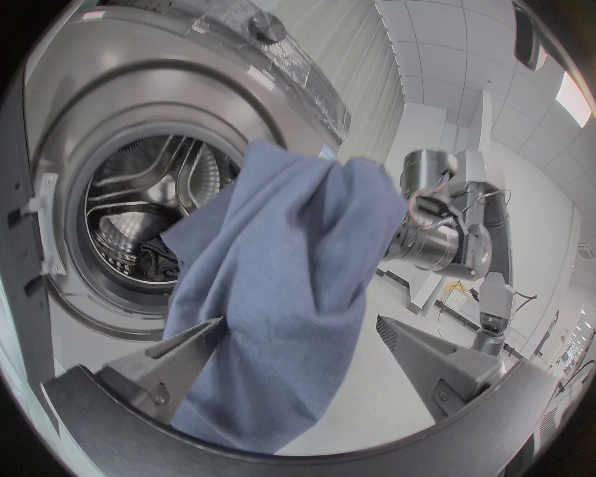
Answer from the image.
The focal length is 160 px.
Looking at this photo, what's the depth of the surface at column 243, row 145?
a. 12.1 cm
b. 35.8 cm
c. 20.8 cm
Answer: c.
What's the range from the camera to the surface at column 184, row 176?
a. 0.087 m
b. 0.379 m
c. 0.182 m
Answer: b.
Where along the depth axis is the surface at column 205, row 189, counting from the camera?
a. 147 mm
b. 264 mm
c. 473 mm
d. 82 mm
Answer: c.
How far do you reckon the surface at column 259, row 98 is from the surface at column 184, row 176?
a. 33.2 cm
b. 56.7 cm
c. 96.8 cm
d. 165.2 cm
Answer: a.
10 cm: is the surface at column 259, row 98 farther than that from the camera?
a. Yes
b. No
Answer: a.
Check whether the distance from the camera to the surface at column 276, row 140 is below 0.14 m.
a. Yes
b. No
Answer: b.
